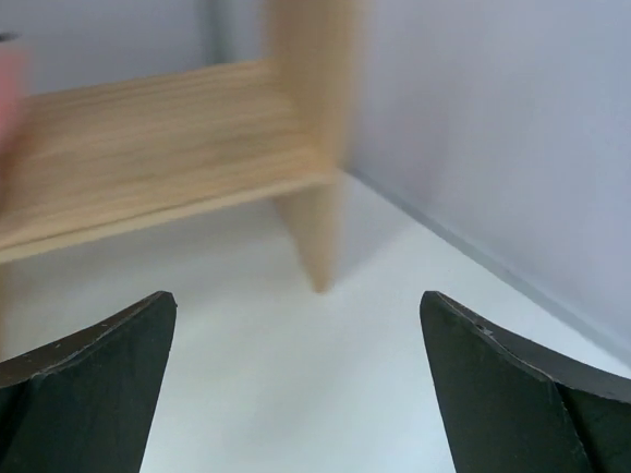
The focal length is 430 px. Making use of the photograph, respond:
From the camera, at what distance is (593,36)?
38.0 cm

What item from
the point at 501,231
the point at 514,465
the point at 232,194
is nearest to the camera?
the point at 514,465

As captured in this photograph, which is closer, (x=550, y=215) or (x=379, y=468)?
(x=379, y=468)

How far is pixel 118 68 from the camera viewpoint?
0.66 m

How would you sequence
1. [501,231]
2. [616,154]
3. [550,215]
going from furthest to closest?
[501,231], [550,215], [616,154]

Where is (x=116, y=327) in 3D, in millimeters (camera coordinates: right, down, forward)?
(-49, 23, 104)

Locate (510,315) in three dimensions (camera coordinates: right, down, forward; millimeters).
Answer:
(248, 101, 543)

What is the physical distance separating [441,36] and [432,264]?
0.28 metres

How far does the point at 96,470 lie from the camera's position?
0.09 metres

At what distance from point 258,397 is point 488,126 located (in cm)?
40.2

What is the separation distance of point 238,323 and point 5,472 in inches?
17.98

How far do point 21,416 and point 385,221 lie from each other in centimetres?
58.3

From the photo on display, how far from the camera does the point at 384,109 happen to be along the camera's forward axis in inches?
23.75

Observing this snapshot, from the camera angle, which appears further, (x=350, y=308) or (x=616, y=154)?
(x=350, y=308)

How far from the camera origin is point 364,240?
23.76 inches

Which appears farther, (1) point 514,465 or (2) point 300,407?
(2) point 300,407

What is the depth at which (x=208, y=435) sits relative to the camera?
43.3 cm

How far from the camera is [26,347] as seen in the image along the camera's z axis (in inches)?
18.76

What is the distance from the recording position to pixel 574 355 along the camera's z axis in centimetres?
51.4

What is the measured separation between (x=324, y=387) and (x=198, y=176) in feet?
0.88

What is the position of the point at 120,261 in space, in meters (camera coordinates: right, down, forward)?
(-0.258, 0.032, 0.557)

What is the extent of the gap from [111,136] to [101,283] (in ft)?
0.74

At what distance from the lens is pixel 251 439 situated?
0.43 metres
